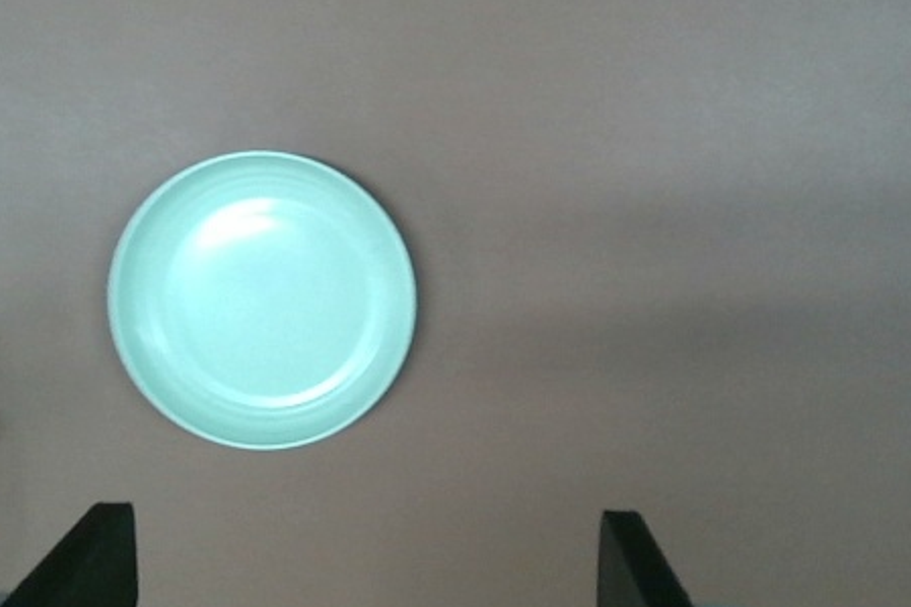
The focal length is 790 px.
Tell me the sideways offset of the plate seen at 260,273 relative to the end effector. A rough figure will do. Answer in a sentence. The horizontal offset in the image from the tool tip to the plate seen at 260,273 is 10 centimeters left.
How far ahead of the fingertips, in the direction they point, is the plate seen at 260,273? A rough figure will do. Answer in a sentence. The approach-axis offset between the TCP and the plate seen at 260,273 is 37 centimeters.
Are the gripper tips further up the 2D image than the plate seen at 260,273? No.
